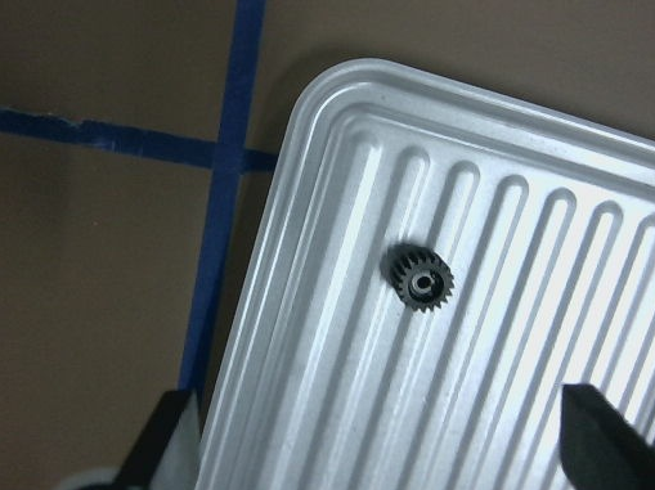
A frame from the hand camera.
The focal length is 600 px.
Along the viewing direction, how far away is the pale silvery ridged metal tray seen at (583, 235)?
23.3 centimeters
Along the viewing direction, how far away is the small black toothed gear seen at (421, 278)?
22.4 centimeters
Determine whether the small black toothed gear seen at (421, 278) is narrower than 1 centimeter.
no
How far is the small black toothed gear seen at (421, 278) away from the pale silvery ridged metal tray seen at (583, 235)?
6.7 centimeters
